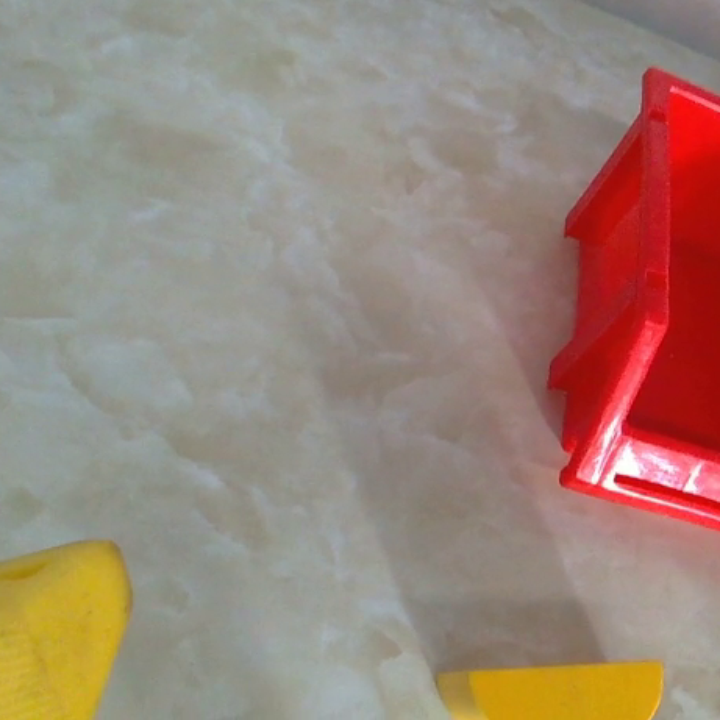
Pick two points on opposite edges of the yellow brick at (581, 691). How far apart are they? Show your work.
Physical size ≈ 6.8 cm
Endpoints: (439, 691), (662, 691)
Apparent size = 662 − 439 = 223 px
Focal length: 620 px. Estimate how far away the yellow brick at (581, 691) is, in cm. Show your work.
Depth = focal length × physical size / apparent size = 620 × 6.8 / 223 = 18.9 cm
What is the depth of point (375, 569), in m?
0.210
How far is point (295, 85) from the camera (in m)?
0.316
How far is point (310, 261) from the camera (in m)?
0.264
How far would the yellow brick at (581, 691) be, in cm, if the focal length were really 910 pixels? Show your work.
Depth = focal length × physical size / apparent size = 910 × 6.8 / 223 = 27.7 cm
